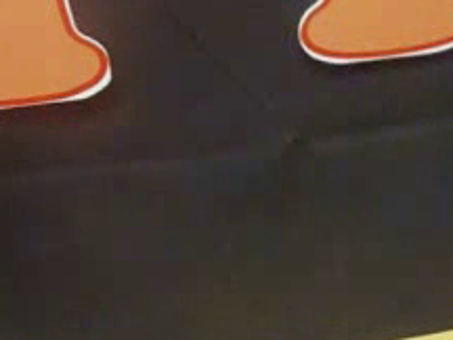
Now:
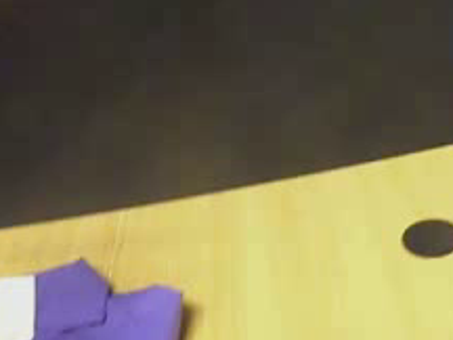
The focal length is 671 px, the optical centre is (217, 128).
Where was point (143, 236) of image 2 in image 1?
out of view
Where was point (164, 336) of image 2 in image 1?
out of view
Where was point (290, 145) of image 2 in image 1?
[331, 323]
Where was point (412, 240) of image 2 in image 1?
out of view
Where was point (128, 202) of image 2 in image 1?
out of view
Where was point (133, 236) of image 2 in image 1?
out of view
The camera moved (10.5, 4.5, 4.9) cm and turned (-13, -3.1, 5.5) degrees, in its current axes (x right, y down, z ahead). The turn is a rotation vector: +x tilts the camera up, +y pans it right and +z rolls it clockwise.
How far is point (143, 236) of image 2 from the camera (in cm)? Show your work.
Same point in image 1: out of view, so can't triangulate
Estimated depth: about 67.7 cm
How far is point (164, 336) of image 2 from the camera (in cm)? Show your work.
Same point in image 1: out of view, so can't triangulate
Estimated depth: about 50.2 cm
